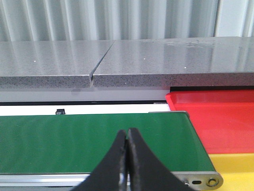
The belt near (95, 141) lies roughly 19.9 cm from the fingertips.
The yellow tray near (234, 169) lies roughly 27.7 cm from the fingertips.
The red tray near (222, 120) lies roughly 41.0 cm from the fingertips.
